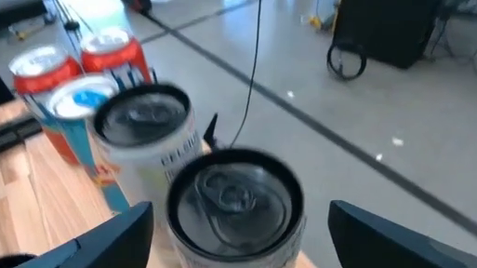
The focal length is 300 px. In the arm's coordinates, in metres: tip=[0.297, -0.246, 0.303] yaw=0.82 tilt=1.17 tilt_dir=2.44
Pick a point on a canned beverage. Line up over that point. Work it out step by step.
Canned beverage: at (235, 218)
Going straight down, the gripper lands at: (245, 225)
Error right in the picture ≈ -0.003 m
Error up in the picture ≈ 0.004 m
Picture right, in the arm's axes = (cos(yaw), sin(yaw)) = (cos(0.82), sin(0.82)) = (0.682, 0.731)
Picture up, in the arm's axes = (-sin(yaw), cos(yaw)) = (-0.731, 0.682)
Move = error right × picture right + error up × picture up = -0.003 × (0.682, 0.731) + 0.004 × (-0.731, 0.682) = (-0.005, 0.001) m
Goal = tip + move = (0.297, -0.246) + (-0.005, 0.001) = (0.292, -0.245) m
Length of the move = √((-0.005)² + 0.001²) = 0.005 m
Lined up before the move (within 0.02 m)? 0.005 < 0.02, so yes
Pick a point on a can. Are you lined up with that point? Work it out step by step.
Can: at (149, 139)
Going straight down, the gripper lands at: (245, 225)
Error right in the picture ≈ -0.046 m
Error up in the picture ≈ 0.052 m
Picture right, in the arm's axes = (cos(yaw), sin(yaw)) = (cos(0.82), sin(0.82)) = (0.682, 0.731)
Picture up, in the arm's axes = (-sin(yaw), cos(yaw)) = (-0.731, 0.682)
Move = error right × picture right + error up × picture up = -0.046 × (0.682, 0.731) + 0.052 × (-0.731, 0.682) = (-0.069, 0.002) m
Goal = tip + move = (0.297, -0.246) + (-0.069, 0.002) = (0.228, -0.244) m
Length of the move = √((-0.069)² + 0.002²) = 0.069 m
Lined up (within 0.02 m)? 0.069 ≥ 0.02, so no
